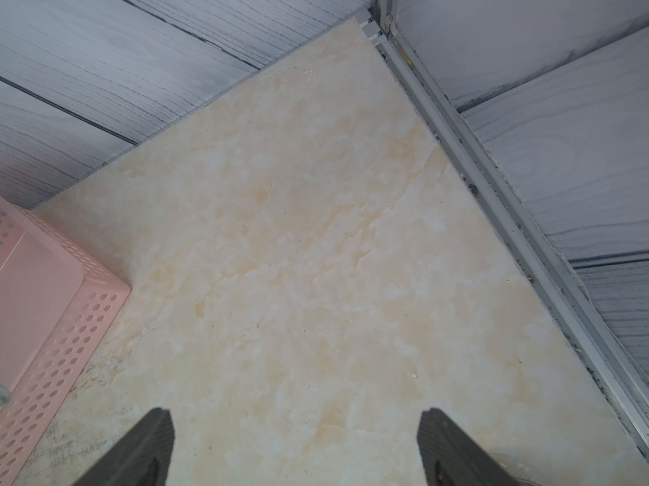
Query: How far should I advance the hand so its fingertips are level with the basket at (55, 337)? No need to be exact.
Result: 7 inches along the approach axis.
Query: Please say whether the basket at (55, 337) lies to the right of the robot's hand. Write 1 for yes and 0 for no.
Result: 0
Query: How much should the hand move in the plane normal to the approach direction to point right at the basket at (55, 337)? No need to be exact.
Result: Move 11 inches to the left and 5 inches down.
